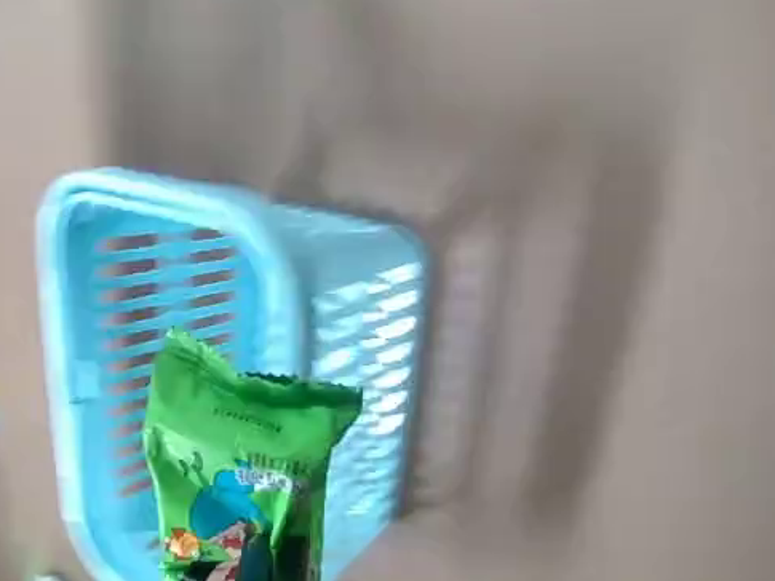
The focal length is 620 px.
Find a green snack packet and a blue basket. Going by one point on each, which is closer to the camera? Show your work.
Green snack packet: pixel (238, 444), depth ≈ 14.9 cm
Blue basket: pixel (296, 289), depth ≈ 28.3 cm
Depths: 14.9 < 28.3
Answer: green snack packet
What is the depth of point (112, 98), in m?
0.62
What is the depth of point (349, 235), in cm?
37.1
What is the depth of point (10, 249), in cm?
85.4
